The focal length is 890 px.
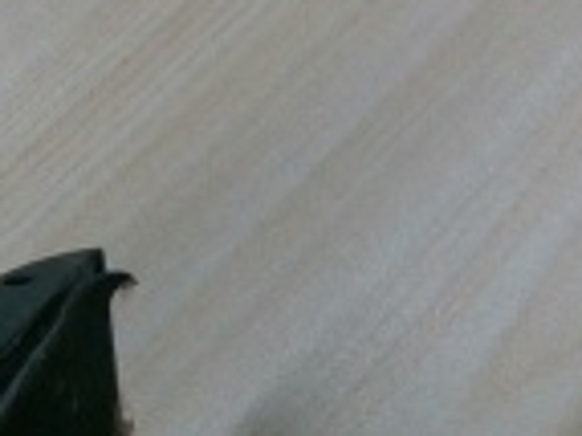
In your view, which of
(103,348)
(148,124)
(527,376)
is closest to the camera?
(103,348)

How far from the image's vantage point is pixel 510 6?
0.145 m

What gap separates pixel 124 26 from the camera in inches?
6.38

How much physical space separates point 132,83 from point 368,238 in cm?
5.2

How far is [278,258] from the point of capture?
0.136 meters

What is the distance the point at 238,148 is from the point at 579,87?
5.5 cm

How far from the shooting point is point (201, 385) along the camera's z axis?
0.130m

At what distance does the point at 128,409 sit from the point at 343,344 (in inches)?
1.30

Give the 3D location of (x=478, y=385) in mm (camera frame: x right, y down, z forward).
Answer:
(26, 23, 120)

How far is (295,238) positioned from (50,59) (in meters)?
0.060

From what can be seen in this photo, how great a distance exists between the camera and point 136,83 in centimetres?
15.6

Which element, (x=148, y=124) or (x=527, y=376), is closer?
(x=527, y=376)

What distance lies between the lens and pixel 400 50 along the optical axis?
0.146 meters

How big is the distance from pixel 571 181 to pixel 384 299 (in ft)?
0.109

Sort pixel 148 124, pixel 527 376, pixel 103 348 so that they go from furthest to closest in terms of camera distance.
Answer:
pixel 148 124 → pixel 527 376 → pixel 103 348

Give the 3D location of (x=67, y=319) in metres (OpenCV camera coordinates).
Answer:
(-0.021, 0.010, 0.086)

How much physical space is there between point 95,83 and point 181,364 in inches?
2.16

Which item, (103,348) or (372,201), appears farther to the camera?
(372,201)

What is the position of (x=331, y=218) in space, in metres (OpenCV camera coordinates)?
(0.007, 0.000, 0.136)

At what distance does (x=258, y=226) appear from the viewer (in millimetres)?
139

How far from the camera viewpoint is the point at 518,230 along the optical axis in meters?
0.128

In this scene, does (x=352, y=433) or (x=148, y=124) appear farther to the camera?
(x=148, y=124)

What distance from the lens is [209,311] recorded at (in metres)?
0.135
